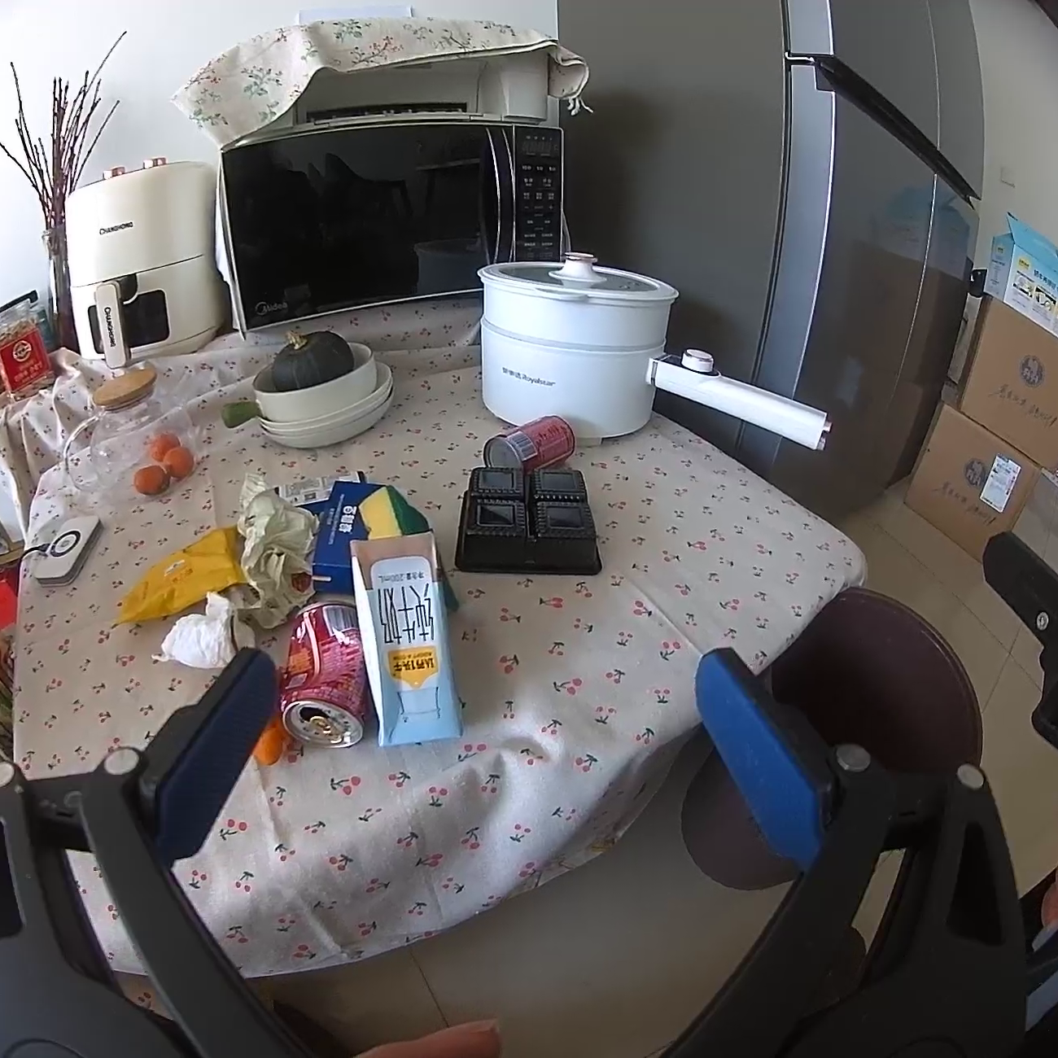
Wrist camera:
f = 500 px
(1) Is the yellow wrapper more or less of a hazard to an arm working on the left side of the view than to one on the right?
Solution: More
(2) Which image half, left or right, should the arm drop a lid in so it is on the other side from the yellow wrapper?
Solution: Right
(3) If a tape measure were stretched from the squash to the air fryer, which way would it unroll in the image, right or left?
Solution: Left
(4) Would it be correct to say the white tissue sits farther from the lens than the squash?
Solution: No
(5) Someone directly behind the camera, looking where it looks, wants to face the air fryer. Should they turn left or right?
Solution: Left
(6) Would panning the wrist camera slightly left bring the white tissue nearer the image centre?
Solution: Yes
